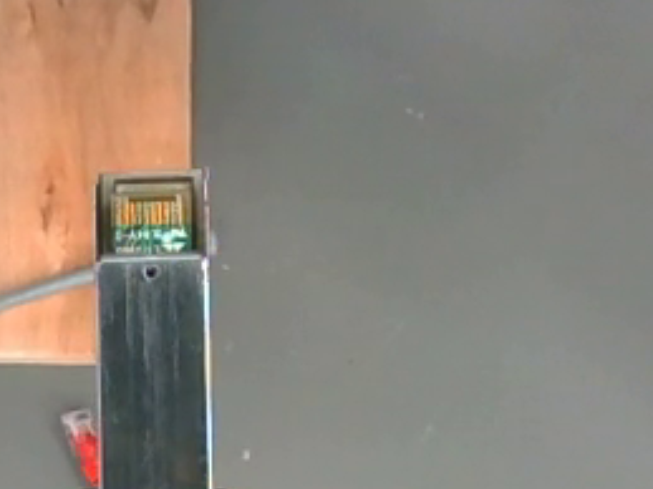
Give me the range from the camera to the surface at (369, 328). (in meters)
0.424 meters
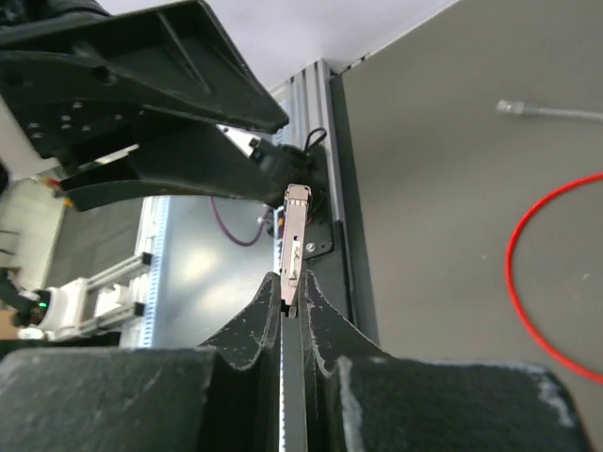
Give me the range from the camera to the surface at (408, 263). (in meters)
0.471 meters
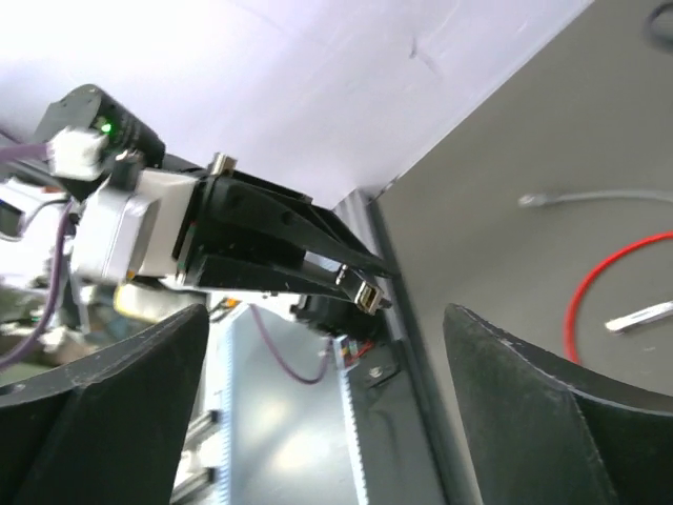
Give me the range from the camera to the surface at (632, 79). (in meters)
0.489 meters
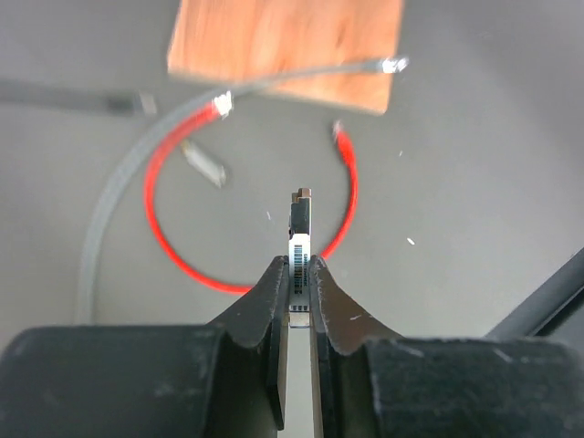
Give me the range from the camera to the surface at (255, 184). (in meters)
0.351 meters
